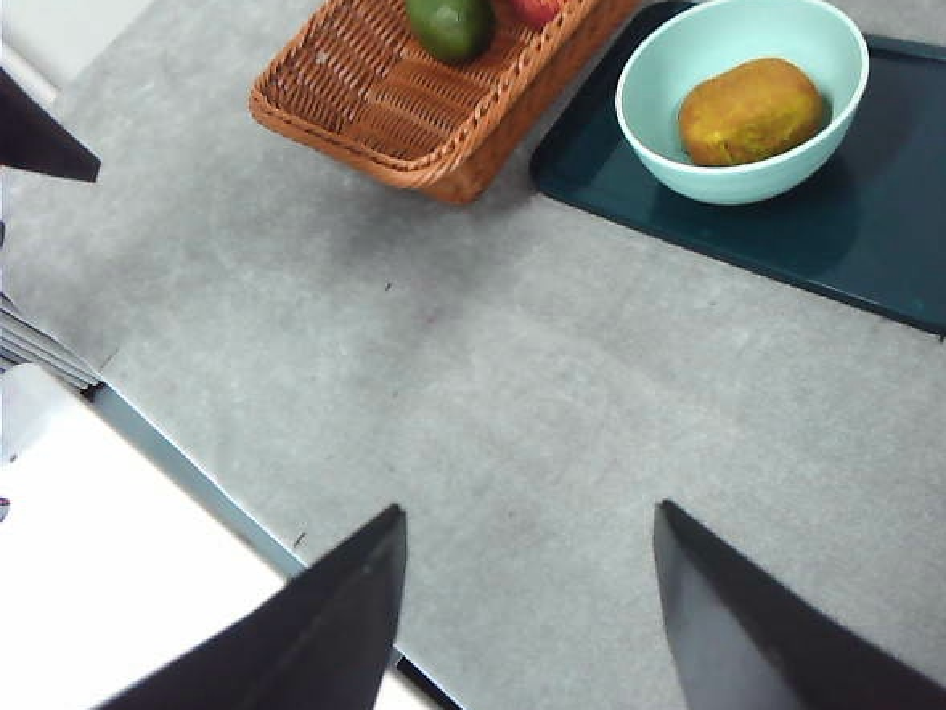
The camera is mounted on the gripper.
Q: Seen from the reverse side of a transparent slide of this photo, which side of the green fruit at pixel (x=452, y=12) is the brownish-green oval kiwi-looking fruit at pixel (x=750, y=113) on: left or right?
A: Left
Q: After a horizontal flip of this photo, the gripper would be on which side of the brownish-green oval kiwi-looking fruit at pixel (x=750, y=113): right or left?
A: Right
